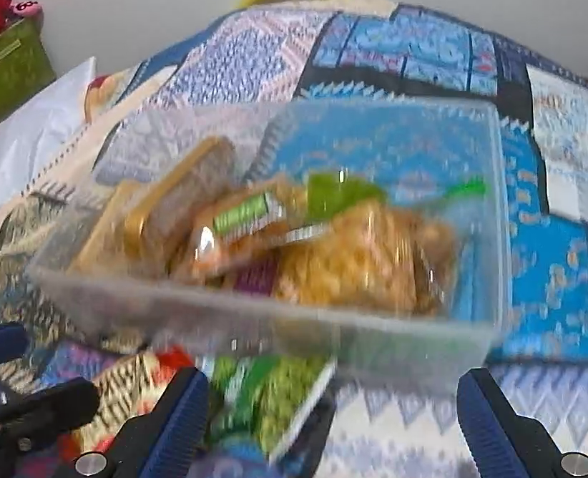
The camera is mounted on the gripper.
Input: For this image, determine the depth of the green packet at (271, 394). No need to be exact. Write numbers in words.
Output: Twenty centimetres
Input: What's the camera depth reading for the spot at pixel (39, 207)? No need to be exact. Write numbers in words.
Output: Thirty-nine centimetres
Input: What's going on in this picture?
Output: A gripper's dark fingers reach in from the bottom edge toward a see-through container holding several wrapped packets, with more colourful packets lying in front of it on a patchwork fabric.
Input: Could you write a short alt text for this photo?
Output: A clear plastic bin of packaged items sits on a patterned patchwork cloth in front of a gripper.
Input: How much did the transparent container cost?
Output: Can't tell from the photo.
